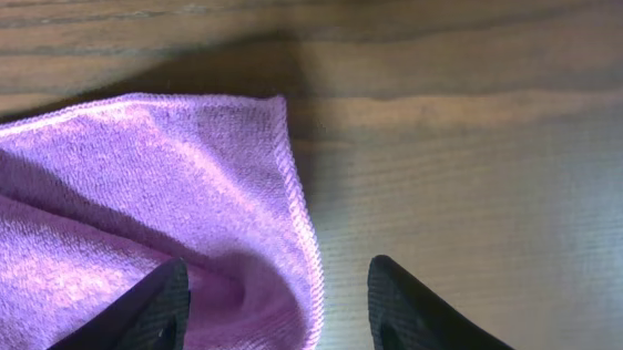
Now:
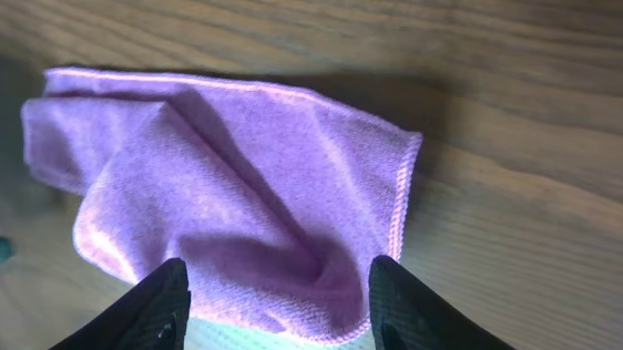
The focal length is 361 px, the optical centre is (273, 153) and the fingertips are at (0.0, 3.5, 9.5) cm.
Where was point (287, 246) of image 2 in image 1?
[194, 282]
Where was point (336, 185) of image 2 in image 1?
[219, 191]
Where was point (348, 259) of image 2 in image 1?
[266, 266]
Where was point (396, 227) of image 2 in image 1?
[298, 217]
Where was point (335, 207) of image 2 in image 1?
[228, 215]
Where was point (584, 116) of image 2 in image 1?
[427, 22]
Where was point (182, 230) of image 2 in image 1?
[56, 328]
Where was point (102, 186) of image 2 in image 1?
out of view
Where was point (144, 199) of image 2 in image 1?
out of view
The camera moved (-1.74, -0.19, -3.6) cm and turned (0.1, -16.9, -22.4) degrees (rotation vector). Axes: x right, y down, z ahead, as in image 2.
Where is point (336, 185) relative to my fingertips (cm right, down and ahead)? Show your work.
In image 1: (219, 191)
Lens distortion: small
With the camera's turn undone = (219, 191) rotated by (-0.1, 16.9, 22.4) degrees = (313, 189)
Parallax in x = 313 − 336 = -23 px
Pixels from centre = 313 − 273 = 40 px
Depth = (focal length × move right − pixels from centre × move ahead) / parallax = (361 × (-1.74) − 40 × (-3.6)) / (-23) = (-628.14 − (-144)) / (-23) = -484.14 / (-23) = 21.0 cm
Right of the camera = (x − centre x) × depth / focal length = (336 − 273) × 21.0 / 361 = 3.7 cm
Down from the camera = (y − centre y) × depth / focal length = (185 − 153) × 21.0 / 361 = 1.9 cm
Offset = (right, down, depth) − fingertips = (3.7, 1.9, 21.0) − (0.0, 3.5, 9.5) = (3.7, -1.6, 11.5) cm
Between the fingers? no
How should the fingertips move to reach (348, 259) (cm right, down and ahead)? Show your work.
In image 1: (266, 266)
Lens distortion: small
With the camera's turn undone = (266, 266) rotated by (-0.1, 16.9, 22.4) degrees = (328, 278)
Parallax in x = 328 − 348 = -20 px
Pixels from centre = 328 − 273 = 55 px
Depth = (focal length × move right − pixels from centre × move ahead) / parallax = (361 × (-1.74) − 55 × (-3.6)) / (-20) = (-628.14 − (-198)) / (-20) = -430.14 / (-20) = 21.5 cm
Right of the camera = (x − centre x) × depth / focal length = (348 − 273) × 21.5 / 361 = 4.5 cm
Down from the camera = (y − centre y) × depth / focal length = (259 − 153) × 21.5 / 361 = 6.3 cm
Offset = (right, down, depth) − fingertips = (4.5, 6.3, 21.5) − (0.0, 3.5, 9.5) = (4.5, 2.8, 12.0) cm
Between the fingers? no
